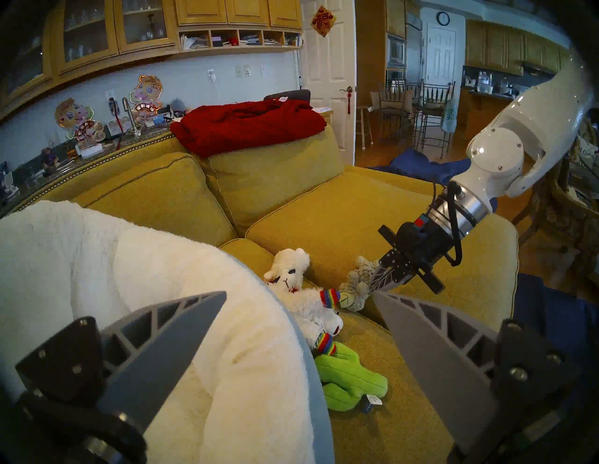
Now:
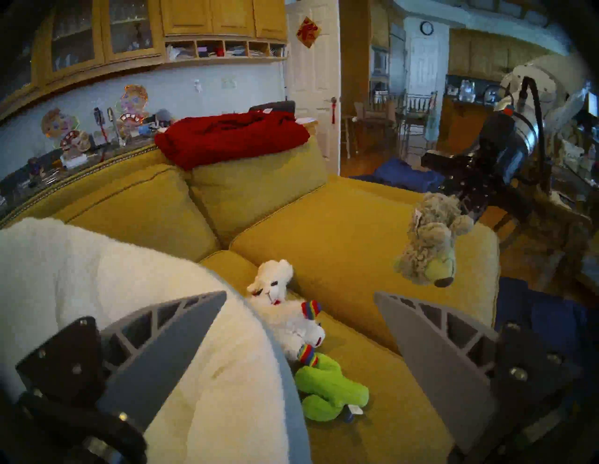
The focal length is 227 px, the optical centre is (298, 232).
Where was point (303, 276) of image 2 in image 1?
[319, 264]
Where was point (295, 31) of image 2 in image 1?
[310, 20]
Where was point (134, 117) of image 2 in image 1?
[149, 107]
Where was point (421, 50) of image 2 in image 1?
[438, 41]
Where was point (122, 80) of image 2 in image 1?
[137, 71]
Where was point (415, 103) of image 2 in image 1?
[432, 93]
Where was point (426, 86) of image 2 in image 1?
[443, 77]
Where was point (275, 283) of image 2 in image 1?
[293, 271]
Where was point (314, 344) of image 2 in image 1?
[332, 333]
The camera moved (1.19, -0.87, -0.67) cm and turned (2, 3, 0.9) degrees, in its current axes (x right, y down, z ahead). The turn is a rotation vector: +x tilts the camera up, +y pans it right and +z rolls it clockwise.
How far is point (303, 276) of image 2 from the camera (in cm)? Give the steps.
Same point in image 1: (319, 264)
Lens distortion: small
Corrected for the turn = (319, 264) rotated by (-2, -3, -0.9) degrees = (308, 272)
Shift in x = 308 - 303 = 5 px, too small to triangulate
Depth by eye: about 53.8 cm
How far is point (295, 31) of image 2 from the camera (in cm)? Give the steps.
Same point in image 1: (310, 20)
Lens distortion: too large to triangulate
Depth by eye: about 221.0 cm
